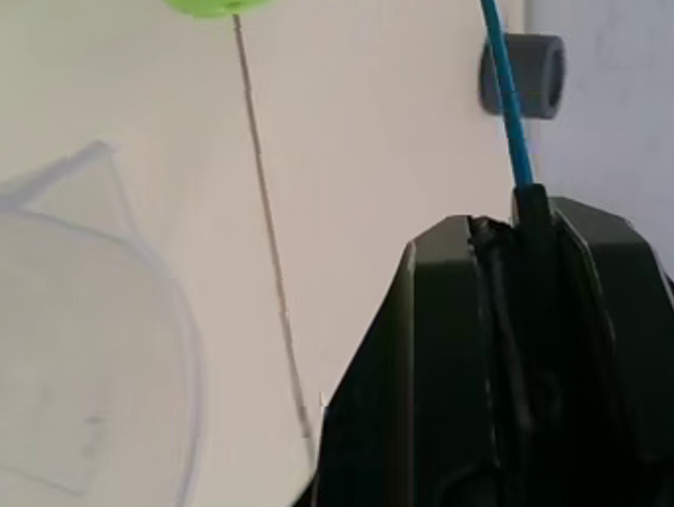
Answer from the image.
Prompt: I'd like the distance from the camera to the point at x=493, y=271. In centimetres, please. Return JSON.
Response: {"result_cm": 7.8}

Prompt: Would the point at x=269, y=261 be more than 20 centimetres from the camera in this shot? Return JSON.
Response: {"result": true}

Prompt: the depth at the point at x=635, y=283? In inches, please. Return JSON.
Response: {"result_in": 2.6}

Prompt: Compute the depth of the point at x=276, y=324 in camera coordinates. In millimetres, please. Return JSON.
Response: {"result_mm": 360}

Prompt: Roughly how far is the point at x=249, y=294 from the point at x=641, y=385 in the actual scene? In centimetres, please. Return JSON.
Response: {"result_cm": 28.4}

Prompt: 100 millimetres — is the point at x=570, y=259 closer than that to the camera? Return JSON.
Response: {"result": true}

